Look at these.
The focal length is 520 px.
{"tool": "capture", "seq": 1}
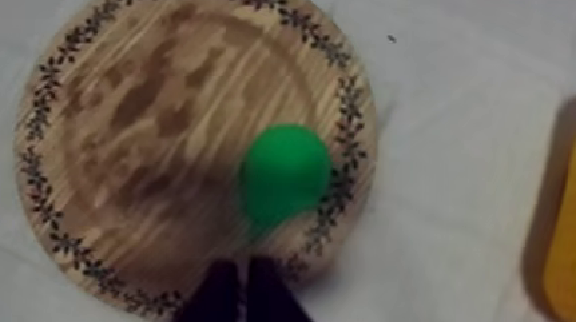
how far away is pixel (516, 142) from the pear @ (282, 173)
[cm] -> About 21.5 cm.
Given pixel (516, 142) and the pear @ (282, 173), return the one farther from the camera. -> Pixel (516, 142).
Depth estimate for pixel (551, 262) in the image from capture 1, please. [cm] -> About 37.9 cm.
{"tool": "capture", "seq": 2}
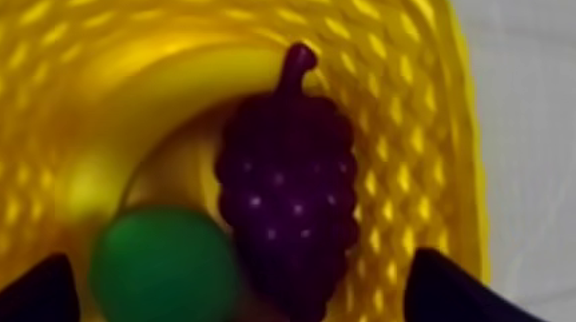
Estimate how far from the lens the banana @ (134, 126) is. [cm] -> About 21.9 cm.
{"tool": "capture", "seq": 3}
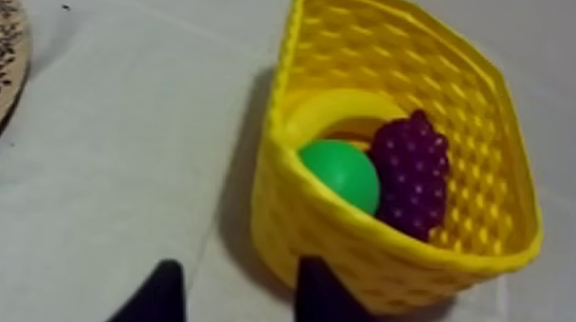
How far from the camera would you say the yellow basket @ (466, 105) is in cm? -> About 39.7 cm.
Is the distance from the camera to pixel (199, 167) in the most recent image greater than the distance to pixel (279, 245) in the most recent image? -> Yes.
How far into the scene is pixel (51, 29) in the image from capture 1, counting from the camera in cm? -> About 43.2 cm.
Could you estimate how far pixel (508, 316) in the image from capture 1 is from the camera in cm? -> About 39.6 cm.
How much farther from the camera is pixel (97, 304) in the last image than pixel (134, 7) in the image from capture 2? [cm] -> 5.5 cm.
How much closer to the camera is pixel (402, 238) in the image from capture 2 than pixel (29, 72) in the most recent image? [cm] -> 11.6 cm.
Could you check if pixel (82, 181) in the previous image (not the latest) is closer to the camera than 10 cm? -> No.
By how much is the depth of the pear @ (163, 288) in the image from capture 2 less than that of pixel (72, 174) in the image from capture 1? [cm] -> 22.0 cm.
